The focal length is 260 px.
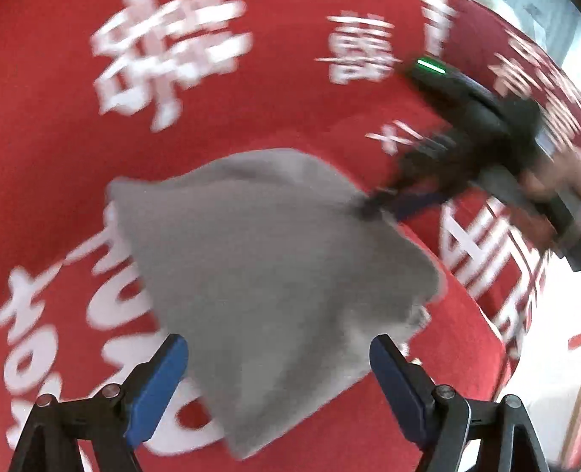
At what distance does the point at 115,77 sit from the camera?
208 millimetres

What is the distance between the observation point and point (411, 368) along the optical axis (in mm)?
78

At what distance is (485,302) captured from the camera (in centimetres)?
26.9

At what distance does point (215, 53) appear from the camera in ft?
0.886

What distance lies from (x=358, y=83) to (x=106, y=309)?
1.775 feet

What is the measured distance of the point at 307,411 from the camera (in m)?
0.177

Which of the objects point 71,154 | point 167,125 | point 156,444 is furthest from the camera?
point 167,125

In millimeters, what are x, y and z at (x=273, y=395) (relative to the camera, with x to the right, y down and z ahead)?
(-13, 127, 182)

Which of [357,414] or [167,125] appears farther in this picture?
[167,125]

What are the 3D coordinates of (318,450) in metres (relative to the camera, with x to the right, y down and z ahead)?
(0.026, 0.174, 0.161)

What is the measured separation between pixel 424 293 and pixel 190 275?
0.231 metres

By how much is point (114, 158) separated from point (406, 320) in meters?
0.374

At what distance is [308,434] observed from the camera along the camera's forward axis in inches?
6.64

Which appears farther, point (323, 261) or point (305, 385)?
point (323, 261)

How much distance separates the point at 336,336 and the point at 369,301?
47 millimetres

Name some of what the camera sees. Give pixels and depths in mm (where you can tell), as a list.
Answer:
- small grey knitted garment [276, 273]: 244 mm
- red tablecloth [43, 146]

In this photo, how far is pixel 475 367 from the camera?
0.211 meters

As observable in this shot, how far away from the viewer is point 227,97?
316 mm
